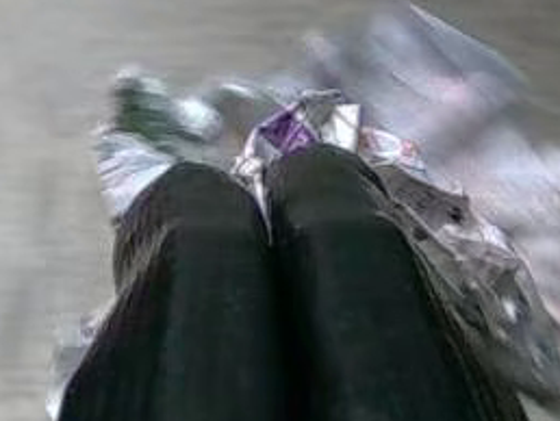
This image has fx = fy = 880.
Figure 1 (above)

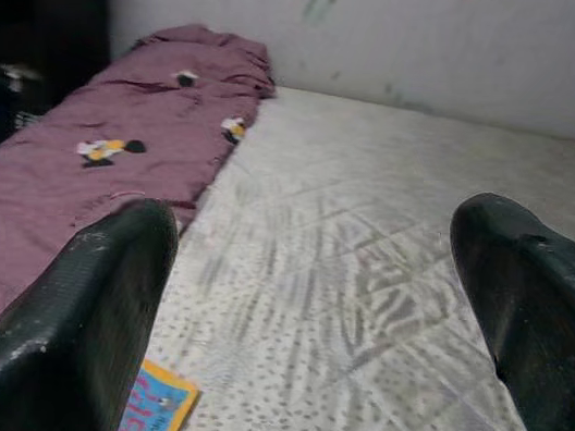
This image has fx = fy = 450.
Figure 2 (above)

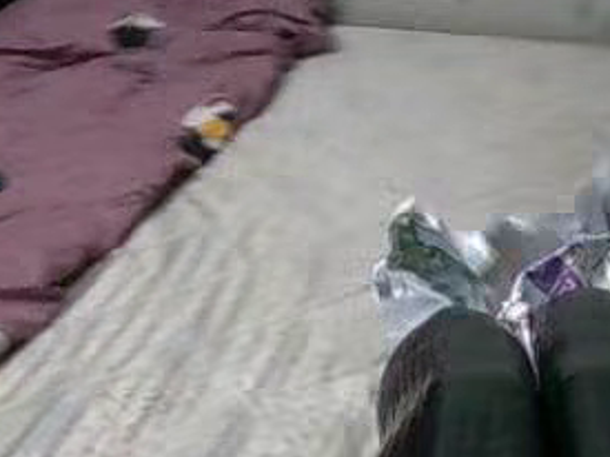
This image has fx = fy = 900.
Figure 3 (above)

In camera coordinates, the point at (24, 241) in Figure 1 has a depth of 630 millimetres.
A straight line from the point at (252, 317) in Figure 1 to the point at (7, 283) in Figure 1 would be 567 millimetres long.
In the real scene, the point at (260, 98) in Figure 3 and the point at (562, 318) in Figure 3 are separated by 1118 millimetres, point to point.
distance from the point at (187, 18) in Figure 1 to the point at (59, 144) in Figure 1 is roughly 240 millimetres
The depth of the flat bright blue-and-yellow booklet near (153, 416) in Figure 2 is 465 millimetres.
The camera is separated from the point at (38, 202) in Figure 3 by 963 millimetres.
